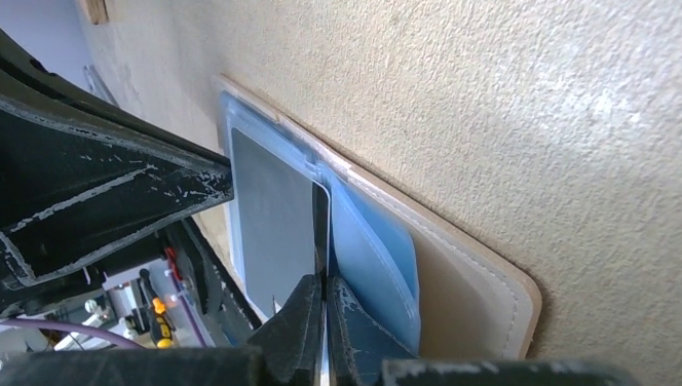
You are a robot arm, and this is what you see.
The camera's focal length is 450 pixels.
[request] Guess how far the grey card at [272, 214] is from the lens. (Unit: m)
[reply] 0.168m
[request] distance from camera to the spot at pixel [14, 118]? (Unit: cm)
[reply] 13.9cm
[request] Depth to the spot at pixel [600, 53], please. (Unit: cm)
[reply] 6.2cm
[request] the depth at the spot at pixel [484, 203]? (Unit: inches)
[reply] 3.5in
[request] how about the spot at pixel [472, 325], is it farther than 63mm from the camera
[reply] yes
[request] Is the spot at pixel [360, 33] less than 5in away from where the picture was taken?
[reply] yes
